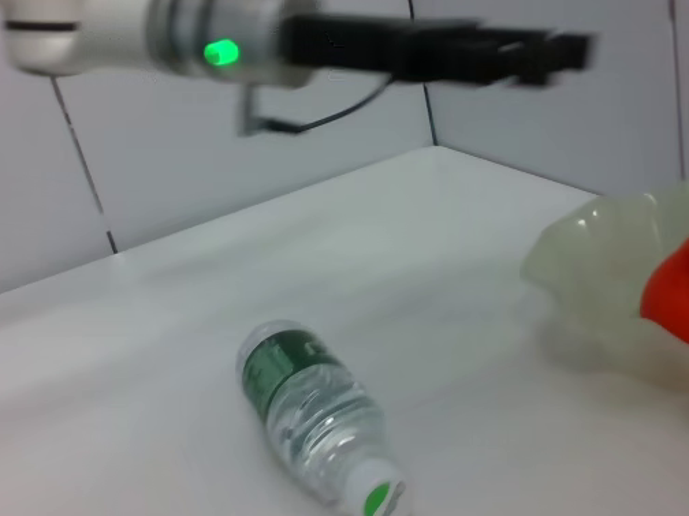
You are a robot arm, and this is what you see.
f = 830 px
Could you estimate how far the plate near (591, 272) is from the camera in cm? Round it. 57 centimetres
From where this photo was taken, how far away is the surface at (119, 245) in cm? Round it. 92 centimetres
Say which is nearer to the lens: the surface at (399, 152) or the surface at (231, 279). The surface at (231, 279)
